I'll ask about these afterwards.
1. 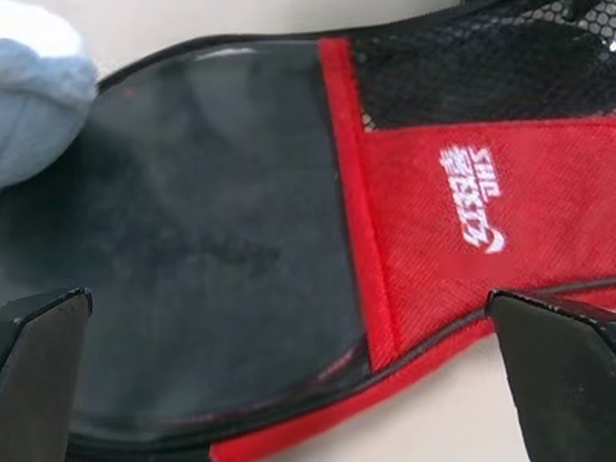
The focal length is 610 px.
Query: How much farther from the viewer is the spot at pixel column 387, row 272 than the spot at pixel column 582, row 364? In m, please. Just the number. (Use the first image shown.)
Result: 0.105
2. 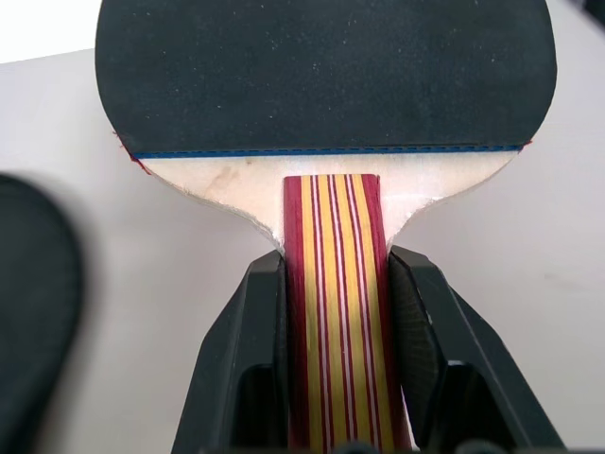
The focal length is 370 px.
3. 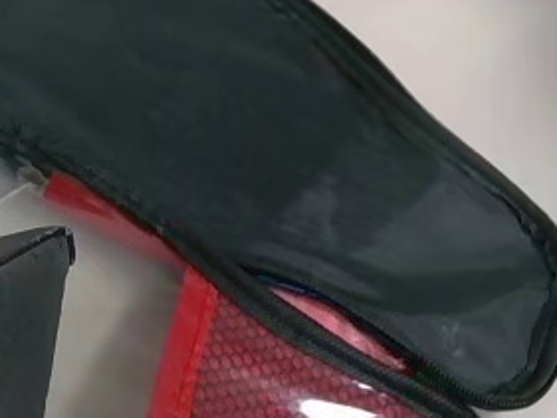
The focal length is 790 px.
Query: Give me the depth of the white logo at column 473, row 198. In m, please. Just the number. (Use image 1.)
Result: 0.198
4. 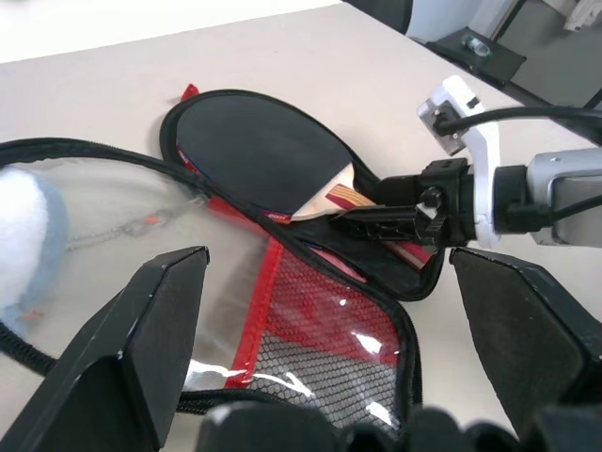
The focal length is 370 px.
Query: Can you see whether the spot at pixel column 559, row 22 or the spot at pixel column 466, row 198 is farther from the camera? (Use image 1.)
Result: spot at pixel column 559, row 22
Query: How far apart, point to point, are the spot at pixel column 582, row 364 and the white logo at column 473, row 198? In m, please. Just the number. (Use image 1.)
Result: 0.121
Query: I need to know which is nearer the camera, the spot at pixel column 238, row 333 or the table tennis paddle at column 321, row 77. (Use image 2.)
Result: spot at pixel column 238, row 333
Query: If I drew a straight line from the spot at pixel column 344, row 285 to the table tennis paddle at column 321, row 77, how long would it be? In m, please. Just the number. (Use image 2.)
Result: 0.059
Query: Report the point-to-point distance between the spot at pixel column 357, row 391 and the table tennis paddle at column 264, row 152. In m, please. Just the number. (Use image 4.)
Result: 0.197
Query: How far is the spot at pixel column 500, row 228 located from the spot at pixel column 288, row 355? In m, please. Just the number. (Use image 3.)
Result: 0.123
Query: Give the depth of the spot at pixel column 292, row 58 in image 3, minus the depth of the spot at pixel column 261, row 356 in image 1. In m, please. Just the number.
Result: 0.124
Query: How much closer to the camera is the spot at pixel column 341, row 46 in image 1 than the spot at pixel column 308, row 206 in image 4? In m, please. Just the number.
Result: 0.055
